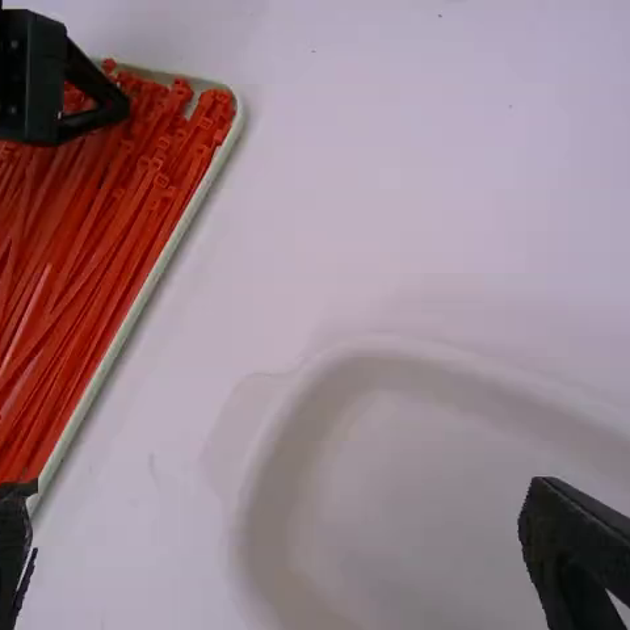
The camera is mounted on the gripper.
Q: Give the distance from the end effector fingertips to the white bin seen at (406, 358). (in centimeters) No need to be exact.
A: About 15 centimeters.
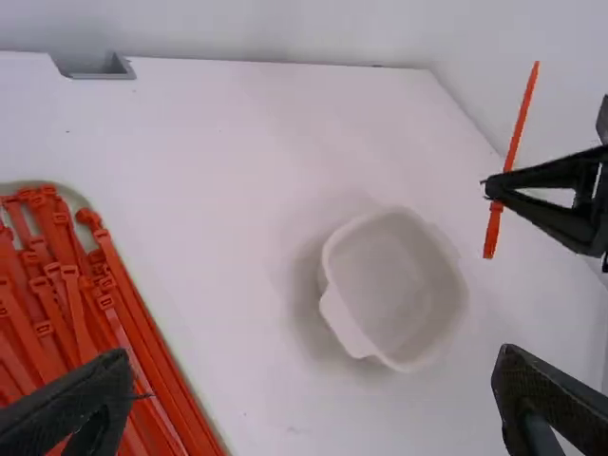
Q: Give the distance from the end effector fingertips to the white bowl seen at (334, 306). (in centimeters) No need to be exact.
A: About 21 centimeters.
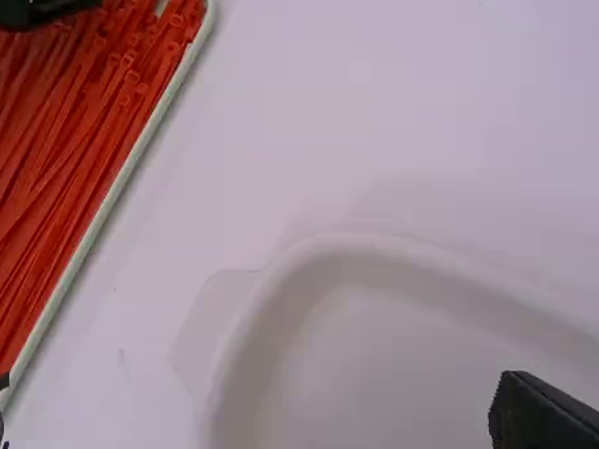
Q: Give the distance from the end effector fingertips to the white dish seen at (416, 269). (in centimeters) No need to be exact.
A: About 16 centimeters.
